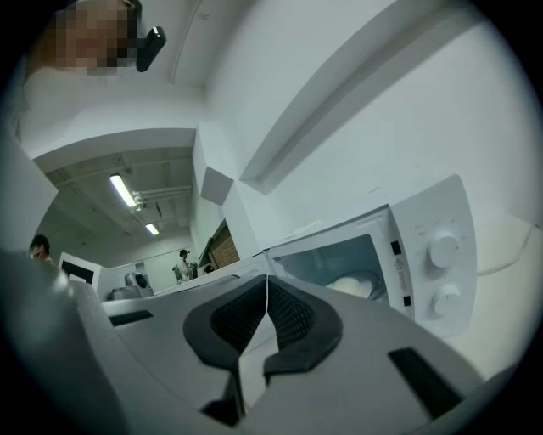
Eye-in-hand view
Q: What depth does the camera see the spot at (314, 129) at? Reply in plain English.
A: The z-distance from the camera to the spot at (314, 129) is 53 cm.
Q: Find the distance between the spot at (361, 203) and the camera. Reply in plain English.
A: The camera is separated from the spot at (361, 203) by 45 cm.
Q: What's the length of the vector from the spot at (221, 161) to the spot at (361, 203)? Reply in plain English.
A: A string stretched from the spot at (221, 161) to the spot at (361, 203) would measure 87 cm.
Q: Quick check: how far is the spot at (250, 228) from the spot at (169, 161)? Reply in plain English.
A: The spot at (250, 228) and the spot at (169, 161) sit about 261 cm from each other.
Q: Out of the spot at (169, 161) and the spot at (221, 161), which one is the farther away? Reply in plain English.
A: Seen from the camera, of the spot at (169, 161) and the spot at (221, 161) the further one is the spot at (169, 161).
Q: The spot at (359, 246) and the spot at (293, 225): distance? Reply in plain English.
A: The direct distance between the spot at (359, 246) and the spot at (293, 225) works out to 41 cm.
